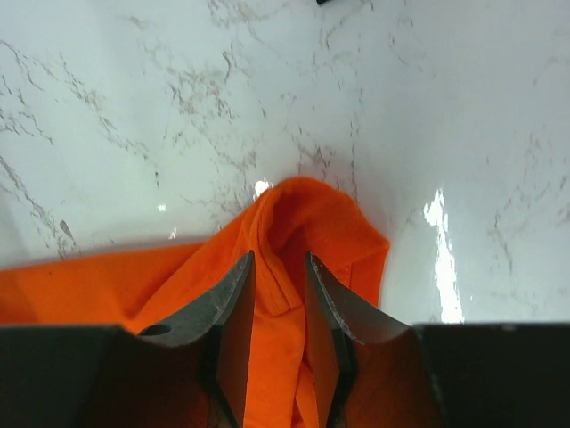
[request] Estimate depth: point (410, 94). I need it in cm.
[reply] Approximately 16 cm.
[request] Tell me which of point (32, 28) and point (367, 107) sits nearer to the lens.
[reply] Point (367, 107).
[request] Can you tell how far point (251, 145) is from the camera (cm)?
[reply] Approximately 19 cm.
[request] how far away is point (32, 28) from point (140, 232)
I need it in cm.
[reply] Approximately 14 cm.
[request] Q: distance between point (69, 198) and point (251, 145) (cm)?
[reply] Approximately 14 cm.
[request] Relative to the camera, is point (475, 313) nearer than point (140, 232)?
[reply] Yes.
[request] From the camera's point of view, is point (69, 198) more than 20 cm away?
[reply] Yes.
